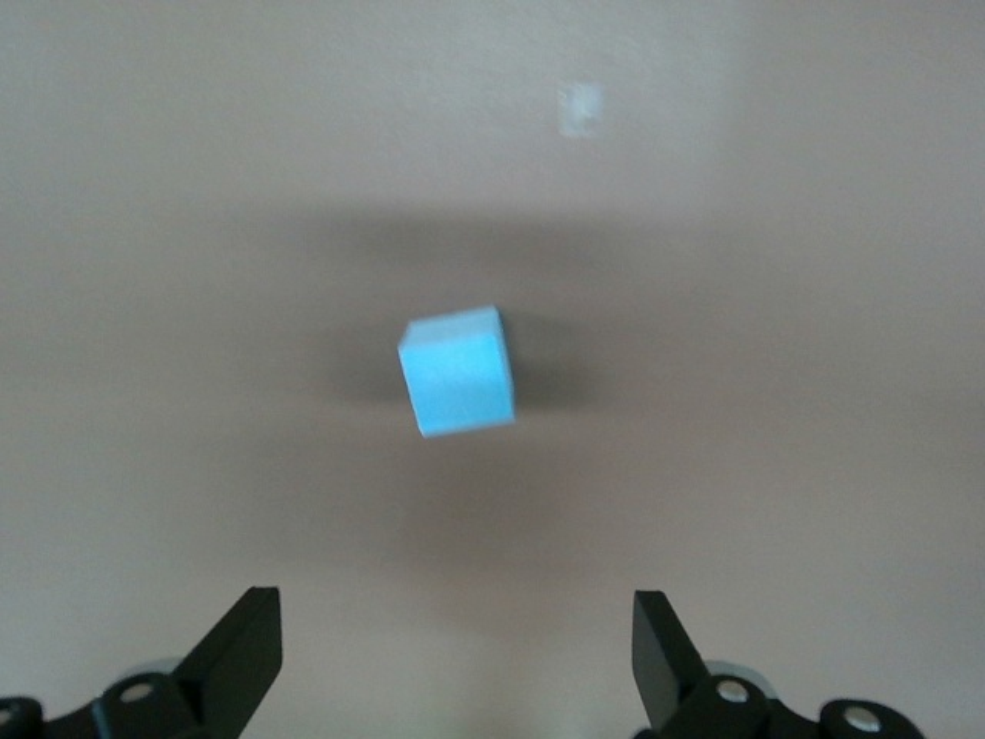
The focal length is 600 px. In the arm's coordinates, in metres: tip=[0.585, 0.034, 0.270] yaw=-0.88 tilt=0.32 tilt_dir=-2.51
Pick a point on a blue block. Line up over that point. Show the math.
Blue block: at (457, 370)
Going straight down, the gripper lands at: (485, 333)
Gap right in the picture ≈ -0.018 m
Gap up in the picture ≈ -0.022 m
Picture right, in the arm's axes = (cos(yaw), sin(yaw)) = (cos(-0.88), sin(-0.88)) = (0.637, -0.771)
Picture up, in the arm's axes = (-sin(yaw), cos(yaw)) = (0.771, 0.637)
Move = gap right · picture right + gap up · picture up = -0.018 · (0.637, -0.771) + (-0.022) · (0.771, 0.637) = (-0.028, 0.000) m
New position = tip + move = (0.585, 0.034) + (-0.028, 0.000) = (0.557, 0.034) m
Distance to move = √((-0.028)² + 0.000²) = 0.028 m
Already lined up (within 0.02 m)? 0.028 ≥ 0.02, so no
